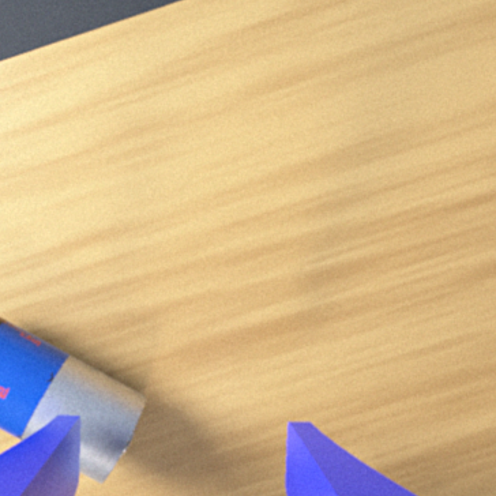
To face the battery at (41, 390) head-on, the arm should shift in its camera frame up.
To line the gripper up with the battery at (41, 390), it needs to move 1.5 inches to the left.
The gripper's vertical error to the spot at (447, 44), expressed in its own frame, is 4.3 inches up.
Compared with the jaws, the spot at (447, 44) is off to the right.
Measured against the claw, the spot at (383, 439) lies right.
